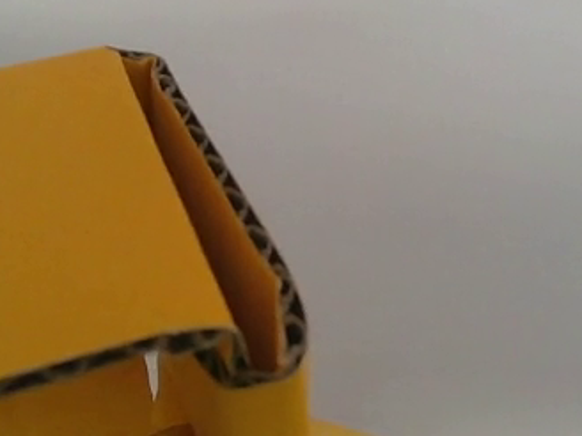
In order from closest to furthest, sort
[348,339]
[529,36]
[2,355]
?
[2,355]
[348,339]
[529,36]

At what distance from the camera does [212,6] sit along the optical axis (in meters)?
0.280

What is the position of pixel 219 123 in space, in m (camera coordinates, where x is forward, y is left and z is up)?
(0.264, 0.028, 0.036)

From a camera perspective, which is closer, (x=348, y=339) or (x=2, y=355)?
(x=2, y=355)

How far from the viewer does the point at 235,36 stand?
0.278m

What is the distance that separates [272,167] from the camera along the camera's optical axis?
26.3cm

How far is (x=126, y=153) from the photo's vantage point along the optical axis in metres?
0.089

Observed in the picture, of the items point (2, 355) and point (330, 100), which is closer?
point (2, 355)

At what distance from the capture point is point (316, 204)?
0.262 m

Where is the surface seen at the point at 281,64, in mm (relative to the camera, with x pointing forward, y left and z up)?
(278, 4, 62)

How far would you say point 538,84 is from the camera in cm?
30.2

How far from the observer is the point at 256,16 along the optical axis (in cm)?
28.3

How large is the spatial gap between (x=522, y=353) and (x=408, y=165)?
0.082 metres

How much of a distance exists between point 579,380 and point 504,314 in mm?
35

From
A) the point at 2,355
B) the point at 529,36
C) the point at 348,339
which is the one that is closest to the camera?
the point at 2,355

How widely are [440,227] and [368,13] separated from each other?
0.098 m

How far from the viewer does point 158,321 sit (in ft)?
0.208

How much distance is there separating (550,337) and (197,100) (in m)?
0.160

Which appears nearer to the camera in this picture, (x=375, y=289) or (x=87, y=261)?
(x=87, y=261)

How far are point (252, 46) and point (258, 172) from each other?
55mm

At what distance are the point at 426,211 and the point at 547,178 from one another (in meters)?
0.056

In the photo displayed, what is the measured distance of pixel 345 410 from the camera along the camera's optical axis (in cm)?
24.0

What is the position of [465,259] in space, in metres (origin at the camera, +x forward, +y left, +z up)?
(0.268, -0.066, -0.016)
